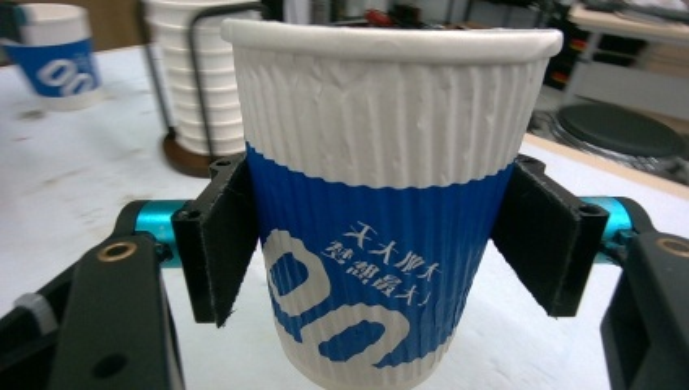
What is the direct line distance between pixel <460, 98> and pixel <371, 241> (inches)? Number only.
Answer:
1.2
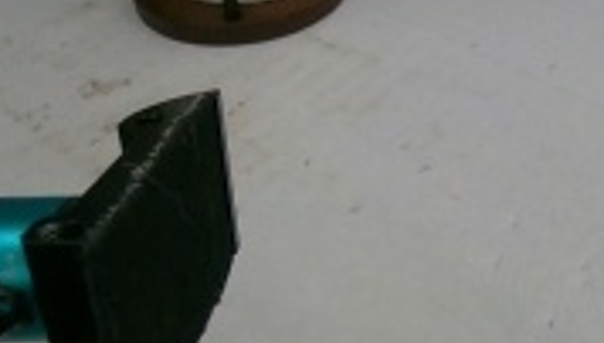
What is the direct line distance between pixel <89, 154> and pixel <15, 59> (inches)? Number only.
Answer:
3.4
